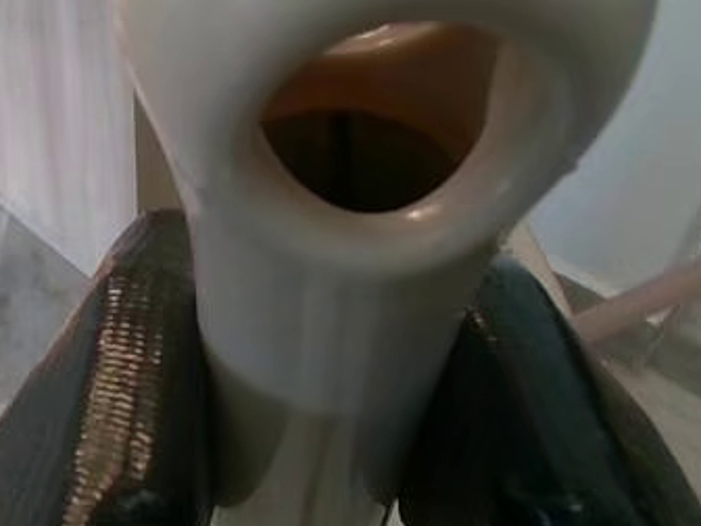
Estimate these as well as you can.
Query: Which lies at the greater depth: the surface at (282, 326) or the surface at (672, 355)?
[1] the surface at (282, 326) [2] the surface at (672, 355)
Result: 2
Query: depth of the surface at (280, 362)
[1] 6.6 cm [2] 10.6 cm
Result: 1
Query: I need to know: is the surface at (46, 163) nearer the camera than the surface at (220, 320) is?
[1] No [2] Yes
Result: 1
